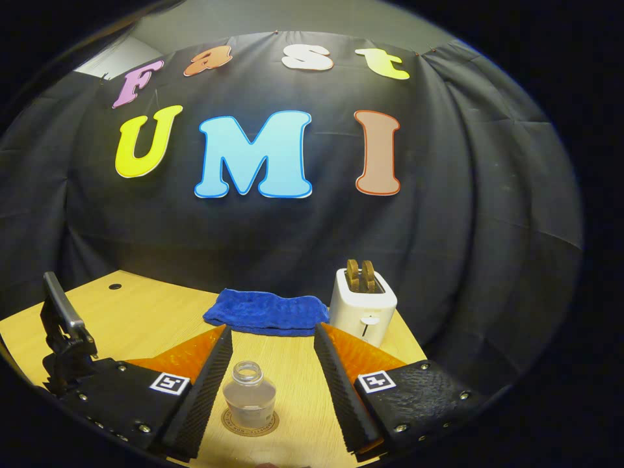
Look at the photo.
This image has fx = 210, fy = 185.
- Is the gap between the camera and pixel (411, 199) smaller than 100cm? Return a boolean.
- true
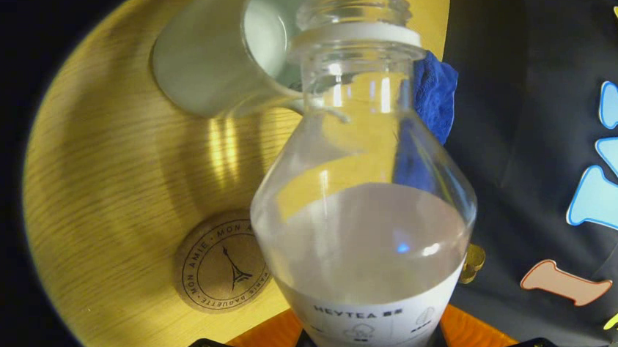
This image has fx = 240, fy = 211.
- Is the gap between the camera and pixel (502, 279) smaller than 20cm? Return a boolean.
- false
